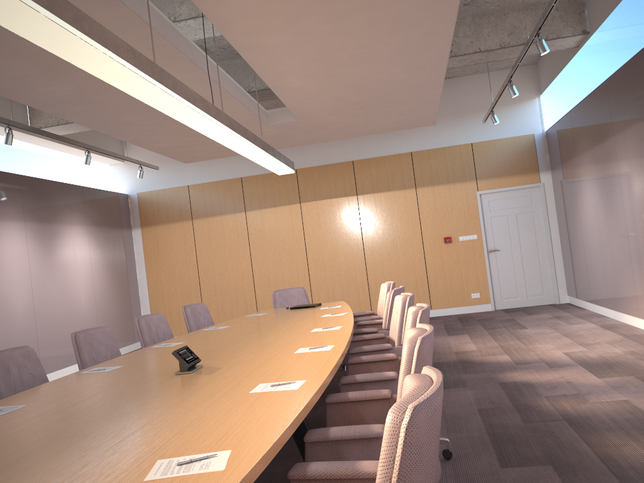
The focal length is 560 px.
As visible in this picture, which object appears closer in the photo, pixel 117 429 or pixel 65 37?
pixel 117 429

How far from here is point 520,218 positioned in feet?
32.7

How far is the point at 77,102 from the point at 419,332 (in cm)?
443

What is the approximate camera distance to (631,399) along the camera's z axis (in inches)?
162

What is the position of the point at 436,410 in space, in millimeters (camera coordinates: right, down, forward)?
(287, 427, 1405)

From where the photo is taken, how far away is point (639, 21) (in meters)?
5.70

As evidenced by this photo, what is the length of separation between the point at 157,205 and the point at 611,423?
9.16m

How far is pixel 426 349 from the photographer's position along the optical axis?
2301mm

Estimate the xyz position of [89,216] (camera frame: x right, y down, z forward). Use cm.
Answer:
(-403, -43, 968)

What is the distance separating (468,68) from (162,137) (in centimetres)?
551

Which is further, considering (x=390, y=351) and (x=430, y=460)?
(x=390, y=351)

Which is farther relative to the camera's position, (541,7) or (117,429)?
(541,7)

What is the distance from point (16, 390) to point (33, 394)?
750mm

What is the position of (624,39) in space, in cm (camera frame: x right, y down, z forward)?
(331, -220, 610)

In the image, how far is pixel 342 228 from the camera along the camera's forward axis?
10.4 m

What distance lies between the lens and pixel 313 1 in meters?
3.88

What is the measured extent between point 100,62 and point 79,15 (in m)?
0.30

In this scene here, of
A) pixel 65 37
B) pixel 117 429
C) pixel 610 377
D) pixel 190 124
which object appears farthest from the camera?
pixel 610 377

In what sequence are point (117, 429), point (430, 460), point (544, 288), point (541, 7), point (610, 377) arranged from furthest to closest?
1. point (544, 288)
2. point (541, 7)
3. point (610, 377)
4. point (117, 429)
5. point (430, 460)

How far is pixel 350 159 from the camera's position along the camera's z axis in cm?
1041

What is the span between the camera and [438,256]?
33.3ft

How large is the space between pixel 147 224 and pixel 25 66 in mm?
6827

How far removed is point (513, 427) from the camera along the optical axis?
3825 millimetres
